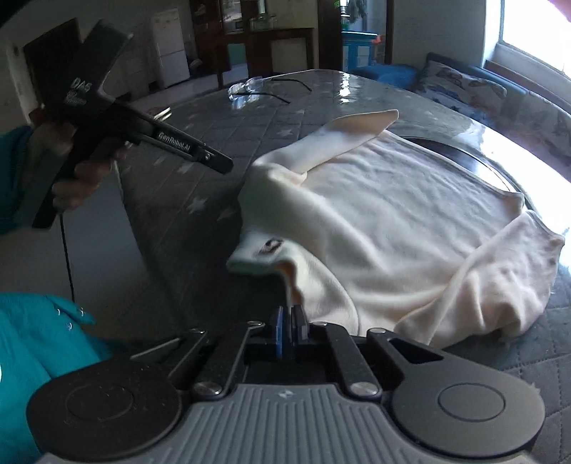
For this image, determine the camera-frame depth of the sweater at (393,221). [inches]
9.6
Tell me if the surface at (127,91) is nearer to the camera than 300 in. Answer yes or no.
yes
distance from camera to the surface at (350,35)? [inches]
94.4
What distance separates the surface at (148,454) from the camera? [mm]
33
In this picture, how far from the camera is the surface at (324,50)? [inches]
86.0
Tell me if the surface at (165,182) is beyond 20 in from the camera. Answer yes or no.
no
